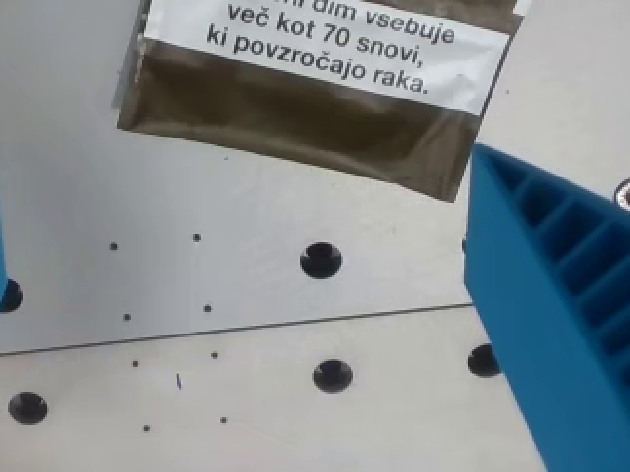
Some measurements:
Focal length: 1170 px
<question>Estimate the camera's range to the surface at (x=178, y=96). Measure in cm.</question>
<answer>Its depth is about 45.9 cm.</answer>
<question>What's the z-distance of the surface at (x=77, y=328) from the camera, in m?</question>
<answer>Roughly 0.520 m from the viewpoint.</answer>
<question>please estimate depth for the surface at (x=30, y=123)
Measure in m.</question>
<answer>Depth: 0.472 m.</answer>
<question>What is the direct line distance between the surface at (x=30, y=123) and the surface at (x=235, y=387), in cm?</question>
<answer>roughly 15.4 cm</answer>
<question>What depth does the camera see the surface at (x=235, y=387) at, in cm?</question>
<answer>53.9 cm.</answer>
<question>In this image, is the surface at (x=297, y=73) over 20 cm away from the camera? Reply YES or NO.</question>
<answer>YES</answer>
